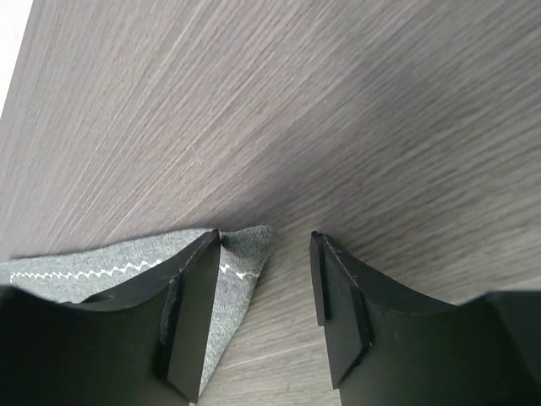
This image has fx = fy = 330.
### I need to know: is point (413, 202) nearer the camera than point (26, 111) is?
yes

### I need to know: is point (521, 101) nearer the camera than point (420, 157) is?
yes

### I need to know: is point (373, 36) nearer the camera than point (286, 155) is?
yes

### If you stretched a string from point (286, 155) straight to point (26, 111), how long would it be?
It comes to 300 millimeters.

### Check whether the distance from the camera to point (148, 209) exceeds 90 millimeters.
yes

